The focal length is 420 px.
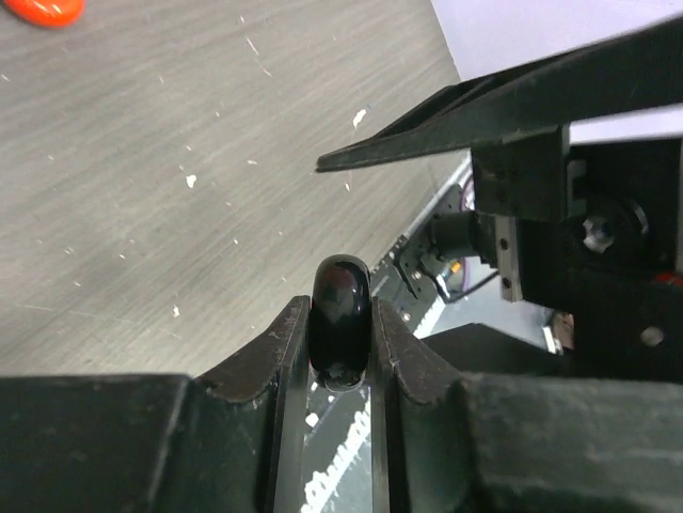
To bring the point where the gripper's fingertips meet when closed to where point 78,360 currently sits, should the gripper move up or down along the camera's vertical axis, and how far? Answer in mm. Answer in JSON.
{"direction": "down", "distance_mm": 52}

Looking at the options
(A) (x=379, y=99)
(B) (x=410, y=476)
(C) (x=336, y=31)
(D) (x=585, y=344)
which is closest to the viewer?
(B) (x=410, y=476)

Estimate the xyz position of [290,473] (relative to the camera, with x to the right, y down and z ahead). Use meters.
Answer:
(-0.013, 0.054, 0.104)

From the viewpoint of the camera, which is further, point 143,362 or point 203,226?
point 203,226

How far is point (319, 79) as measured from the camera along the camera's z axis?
456 mm

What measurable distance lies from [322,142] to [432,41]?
0.319 metres

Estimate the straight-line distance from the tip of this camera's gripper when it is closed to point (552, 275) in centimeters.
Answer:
10.4

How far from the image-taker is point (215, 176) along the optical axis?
1.177 feet

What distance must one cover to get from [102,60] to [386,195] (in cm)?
32.6

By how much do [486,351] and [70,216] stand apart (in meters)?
0.274

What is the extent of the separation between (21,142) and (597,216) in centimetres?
32.6

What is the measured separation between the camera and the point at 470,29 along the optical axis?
0.668m

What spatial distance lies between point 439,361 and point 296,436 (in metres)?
0.048

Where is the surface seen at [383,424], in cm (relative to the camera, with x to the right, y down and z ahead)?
(0.9, 3.7, 9.3)

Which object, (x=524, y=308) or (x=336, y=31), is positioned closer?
(x=336, y=31)

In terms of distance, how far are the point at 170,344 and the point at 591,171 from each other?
297 millimetres

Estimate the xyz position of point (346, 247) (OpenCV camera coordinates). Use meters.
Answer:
(0.005, -0.012, 0.464)

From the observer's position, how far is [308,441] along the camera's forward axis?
1.321ft

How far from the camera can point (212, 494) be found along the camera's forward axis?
0.051 metres

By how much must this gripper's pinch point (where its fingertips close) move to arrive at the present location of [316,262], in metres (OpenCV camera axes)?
(-0.024, -0.013, 0.283)

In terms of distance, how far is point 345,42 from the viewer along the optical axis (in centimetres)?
49.1

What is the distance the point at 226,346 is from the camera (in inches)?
13.92

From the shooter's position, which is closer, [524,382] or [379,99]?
[524,382]

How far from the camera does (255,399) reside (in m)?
0.060

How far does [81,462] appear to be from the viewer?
0.099 feet

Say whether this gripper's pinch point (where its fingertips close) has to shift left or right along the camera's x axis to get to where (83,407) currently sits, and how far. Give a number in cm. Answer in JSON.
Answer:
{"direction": "left", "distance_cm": 1.8}

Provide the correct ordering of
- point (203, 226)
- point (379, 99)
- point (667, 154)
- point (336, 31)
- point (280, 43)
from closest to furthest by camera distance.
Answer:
point (667, 154), point (203, 226), point (280, 43), point (336, 31), point (379, 99)
